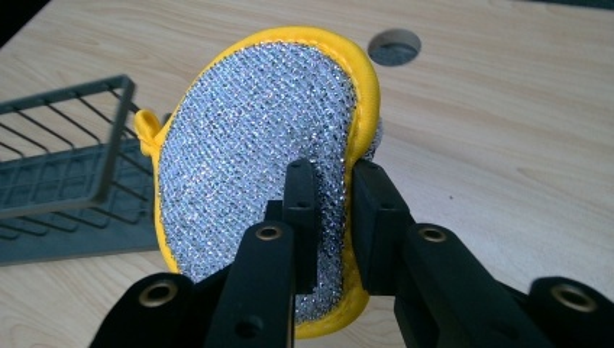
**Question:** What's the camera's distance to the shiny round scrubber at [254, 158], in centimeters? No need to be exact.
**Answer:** Depth: 10 cm.

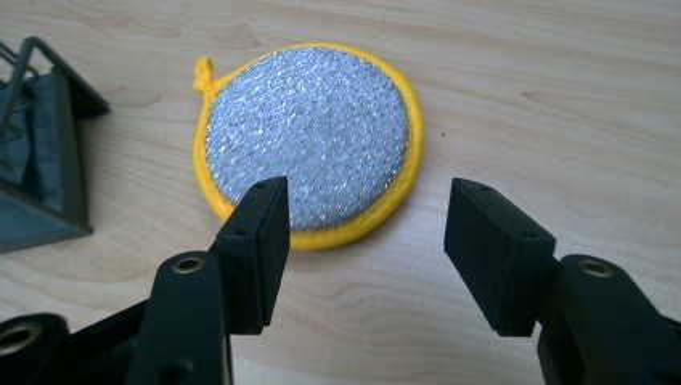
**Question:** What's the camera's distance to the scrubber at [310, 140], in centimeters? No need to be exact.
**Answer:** Depth: 17 cm.

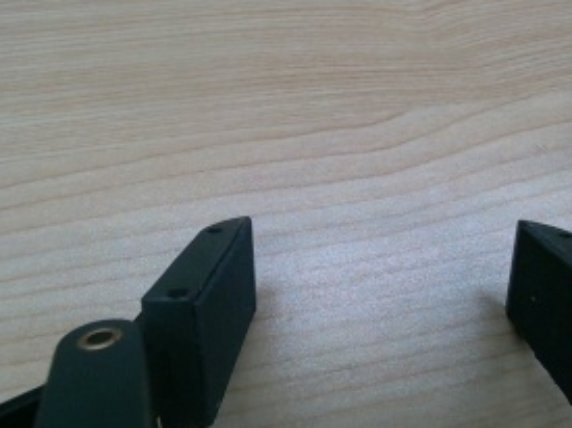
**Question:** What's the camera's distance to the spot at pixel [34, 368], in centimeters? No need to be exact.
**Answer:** Depth: 11 cm.

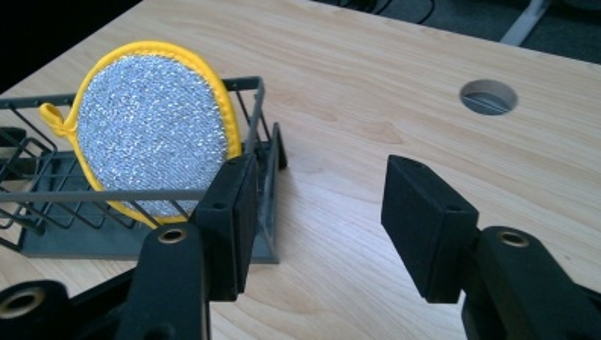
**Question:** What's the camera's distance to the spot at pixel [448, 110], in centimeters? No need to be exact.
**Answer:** Depth: 31 cm.

